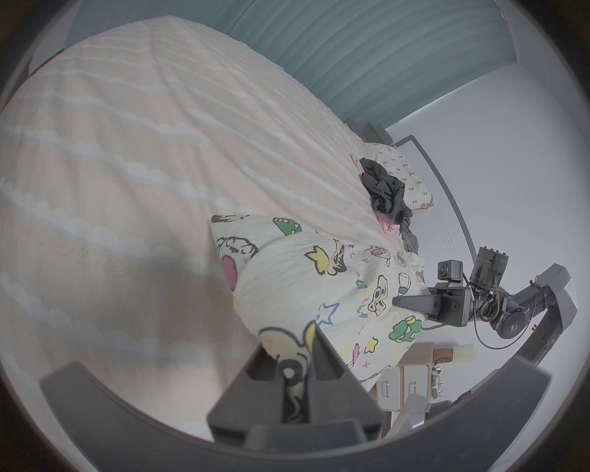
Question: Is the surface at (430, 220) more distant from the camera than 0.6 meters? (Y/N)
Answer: Y

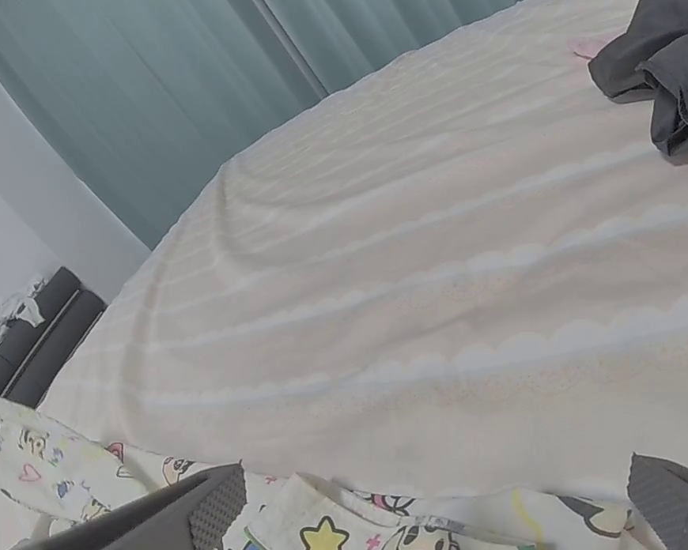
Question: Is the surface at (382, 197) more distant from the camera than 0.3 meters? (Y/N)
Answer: Y

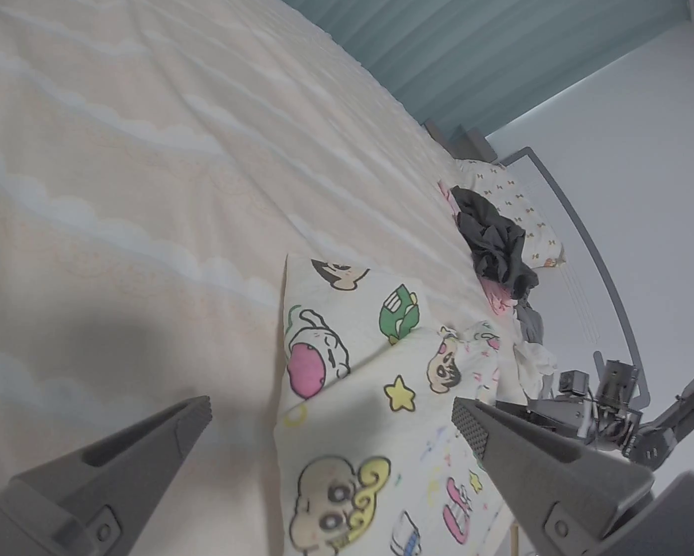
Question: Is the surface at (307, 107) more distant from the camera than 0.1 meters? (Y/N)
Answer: Y

